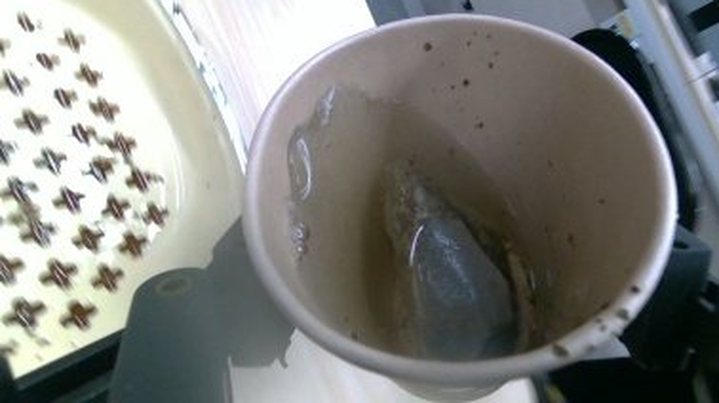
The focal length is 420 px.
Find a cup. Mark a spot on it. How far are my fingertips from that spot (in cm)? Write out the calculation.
Where the fingertips would meet: at (435, 198), depth ~ 11.2 cm
Cup: at (535, 109), depth ~ 9.2 cm
Ahead = object depth - fingertip depth = 9.2 - 11.2 = -2.0 cm
Right of the fingertips ~ 2.1 cm
Down from the fingertips ~ -2.1 cm
Distance = sqrt(ahead**2 + right**2 + down**2) = sqrt((-2.0)**2 + 2.1**2 + (-2.1)**2) = 3.6 cm
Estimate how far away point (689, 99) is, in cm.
103.7
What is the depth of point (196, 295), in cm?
6.2
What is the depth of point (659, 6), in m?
1.05
